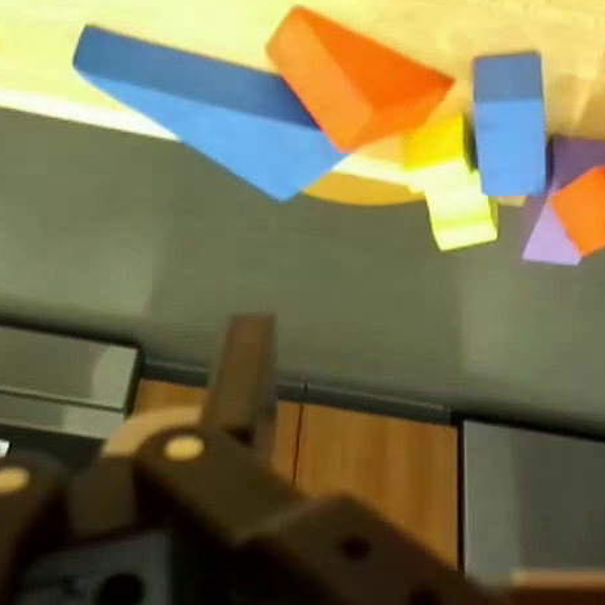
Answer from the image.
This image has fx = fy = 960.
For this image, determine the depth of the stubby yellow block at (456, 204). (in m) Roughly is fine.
0.56

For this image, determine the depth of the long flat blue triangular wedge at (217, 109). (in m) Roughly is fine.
0.51

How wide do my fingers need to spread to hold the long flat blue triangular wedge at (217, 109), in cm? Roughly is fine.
5

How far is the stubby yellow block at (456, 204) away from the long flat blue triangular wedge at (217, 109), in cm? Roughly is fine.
15

